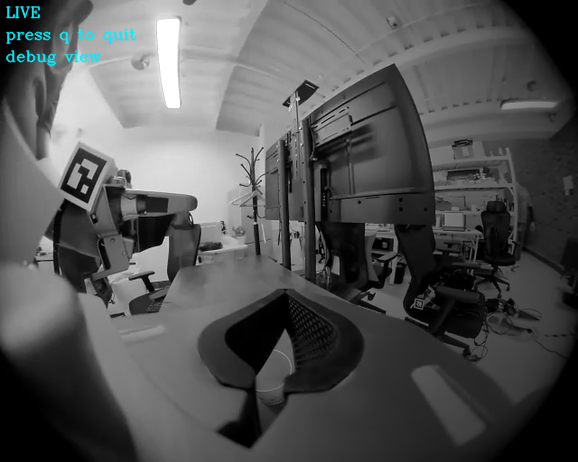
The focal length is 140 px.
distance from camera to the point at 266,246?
Around 206.3 cm.
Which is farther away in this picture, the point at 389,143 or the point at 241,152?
The point at 241,152 sits farther back.
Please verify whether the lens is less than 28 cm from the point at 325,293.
nope
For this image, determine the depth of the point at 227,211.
214.9 cm.
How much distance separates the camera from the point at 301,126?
The depth is 54.8 cm.
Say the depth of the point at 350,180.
Roughly 50.9 cm from the viewpoint.
